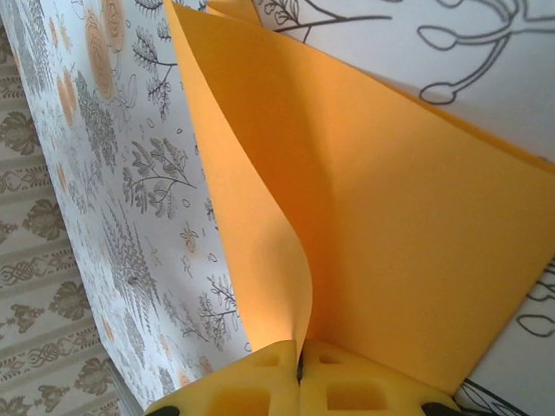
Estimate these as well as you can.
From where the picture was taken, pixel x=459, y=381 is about 6.2 cm away.
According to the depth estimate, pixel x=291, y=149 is 7.9 cm from the camera.
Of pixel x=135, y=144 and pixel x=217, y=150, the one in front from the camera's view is pixel x=217, y=150.
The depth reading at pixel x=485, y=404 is 5.9 cm.
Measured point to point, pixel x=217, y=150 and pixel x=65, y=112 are 29.1 cm apart.
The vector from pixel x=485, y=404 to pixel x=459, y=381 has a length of 0.5 cm.
